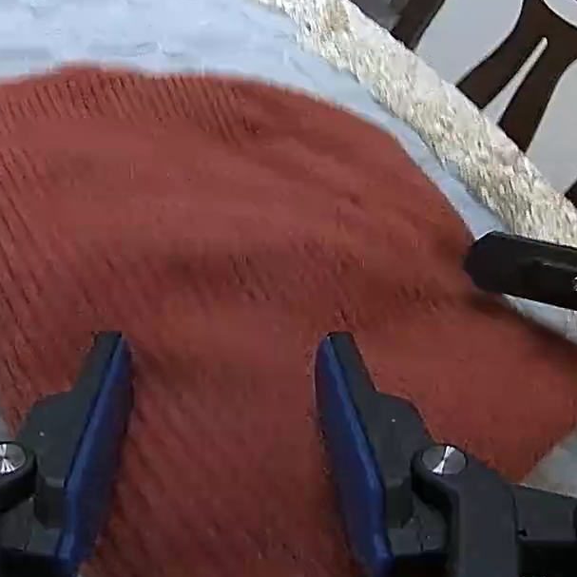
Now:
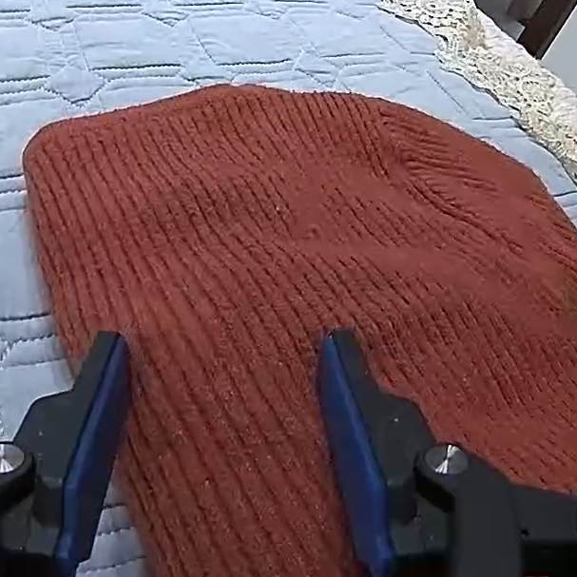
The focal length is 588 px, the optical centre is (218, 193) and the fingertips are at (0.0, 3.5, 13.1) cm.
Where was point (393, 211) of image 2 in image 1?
[244, 176]
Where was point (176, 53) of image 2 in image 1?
[48, 40]
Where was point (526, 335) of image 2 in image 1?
[388, 284]
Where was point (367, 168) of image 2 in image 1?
[220, 140]
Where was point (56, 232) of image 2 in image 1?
out of view
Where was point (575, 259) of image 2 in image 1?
[438, 220]
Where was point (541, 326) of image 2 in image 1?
[403, 277]
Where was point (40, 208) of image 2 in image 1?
out of view
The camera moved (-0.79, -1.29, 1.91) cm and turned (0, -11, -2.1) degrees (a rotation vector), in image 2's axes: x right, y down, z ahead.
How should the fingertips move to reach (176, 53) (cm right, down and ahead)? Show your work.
Same point in image 1: (48, 40)
Lens distortion: too large to triangulate
Estimated depth ≈ 28.0 cm
Right of the camera ≈ -2.1 cm
Down from the camera ≈ -6.8 cm
From the fingertips = (right, down, depth) - fingertips = (-2.1, -6.8, 28.0) - (0.0, 3.5, 13.1) = (-2.1, -10.3, 14.9) cm
Is that point where the fingertips would close? no
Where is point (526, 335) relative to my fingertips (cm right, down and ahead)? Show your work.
Same point in image 1: (388, 284)
Lens distortion: too large to triangulate
Estimated depth ≈ 14.2 cm
Right of the camera ≈ 8.4 cm
Down from the camera ≈ 3.9 cm
From the fingertips = (right, down, depth) - fingertips = (8.4, 3.9, 14.2) - (0.0, 3.5, 13.1) = (8.4, 0.4, 1.1) cm
Is that point where the fingertips would close? no
